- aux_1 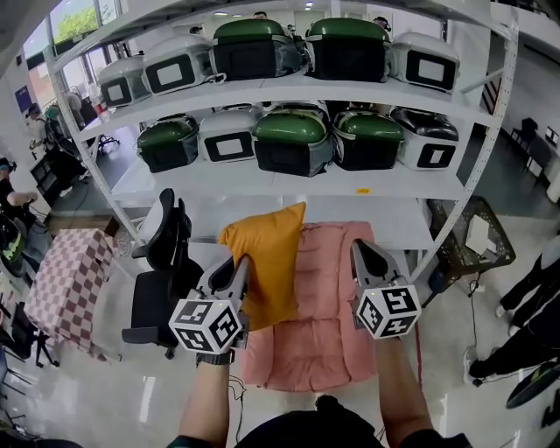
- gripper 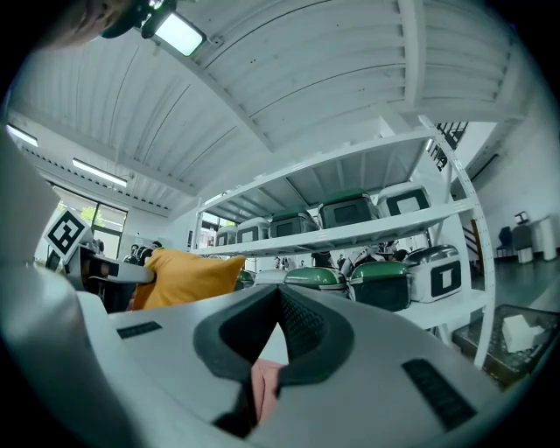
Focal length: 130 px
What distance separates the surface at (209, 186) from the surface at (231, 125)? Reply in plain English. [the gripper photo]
Just about 4.6 feet.
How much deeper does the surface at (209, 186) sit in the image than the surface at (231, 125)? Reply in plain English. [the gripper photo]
Close to 3.4 feet.
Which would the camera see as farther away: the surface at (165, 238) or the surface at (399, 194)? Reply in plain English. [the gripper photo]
the surface at (165, 238)
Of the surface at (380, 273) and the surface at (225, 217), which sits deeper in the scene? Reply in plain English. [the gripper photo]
The more distant is the surface at (225, 217).
